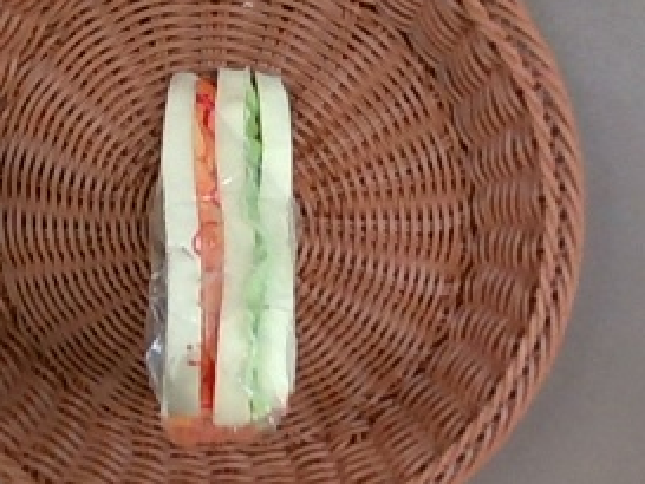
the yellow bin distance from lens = not found
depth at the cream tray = no cream tray in view
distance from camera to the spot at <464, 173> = 16.0 inches
